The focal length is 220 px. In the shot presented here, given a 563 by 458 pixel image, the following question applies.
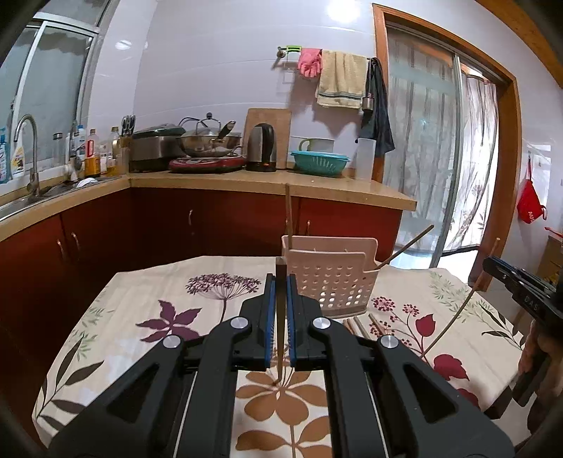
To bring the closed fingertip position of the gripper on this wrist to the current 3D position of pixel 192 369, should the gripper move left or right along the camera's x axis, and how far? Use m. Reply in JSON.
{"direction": "left", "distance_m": 0.030}

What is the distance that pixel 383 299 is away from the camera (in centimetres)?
44.4

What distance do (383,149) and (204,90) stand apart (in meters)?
1.14

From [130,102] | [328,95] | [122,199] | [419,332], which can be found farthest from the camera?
[130,102]

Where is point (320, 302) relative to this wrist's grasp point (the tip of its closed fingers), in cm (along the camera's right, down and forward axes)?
(7.2, 10.1, 24.3)

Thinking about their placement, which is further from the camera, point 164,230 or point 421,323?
point 164,230

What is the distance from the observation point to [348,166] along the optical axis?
1.19 metres

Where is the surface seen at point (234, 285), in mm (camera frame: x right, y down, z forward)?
(-105, 131, 470)

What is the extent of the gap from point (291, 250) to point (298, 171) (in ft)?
2.66

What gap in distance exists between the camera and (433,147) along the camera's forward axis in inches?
48.51

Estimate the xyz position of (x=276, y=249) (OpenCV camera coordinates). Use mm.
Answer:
(-16, 81, 782)

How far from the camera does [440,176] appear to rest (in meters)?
1.28

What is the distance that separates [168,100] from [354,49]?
1.25m

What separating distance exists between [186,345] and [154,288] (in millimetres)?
444

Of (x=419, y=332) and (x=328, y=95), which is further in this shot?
(x=328, y=95)

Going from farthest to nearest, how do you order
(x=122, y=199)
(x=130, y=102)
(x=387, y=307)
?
1. (x=130, y=102)
2. (x=122, y=199)
3. (x=387, y=307)

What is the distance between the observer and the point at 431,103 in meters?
1.13

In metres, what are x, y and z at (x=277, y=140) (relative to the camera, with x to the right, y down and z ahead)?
(-0.018, -0.478, 1.126)

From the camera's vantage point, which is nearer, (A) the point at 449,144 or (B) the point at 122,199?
(B) the point at 122,199

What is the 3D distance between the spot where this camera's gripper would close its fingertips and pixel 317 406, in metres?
0.22

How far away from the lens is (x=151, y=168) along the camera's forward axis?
35.34 inches

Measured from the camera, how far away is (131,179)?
745 millimetres

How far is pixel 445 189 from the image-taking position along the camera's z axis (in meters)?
1.30

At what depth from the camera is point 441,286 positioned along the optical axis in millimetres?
485

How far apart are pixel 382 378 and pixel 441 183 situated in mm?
1759

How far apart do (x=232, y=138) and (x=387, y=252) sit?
2.709 feet

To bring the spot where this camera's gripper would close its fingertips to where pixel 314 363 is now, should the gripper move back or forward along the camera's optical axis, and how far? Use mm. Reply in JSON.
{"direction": "back", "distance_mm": 69}
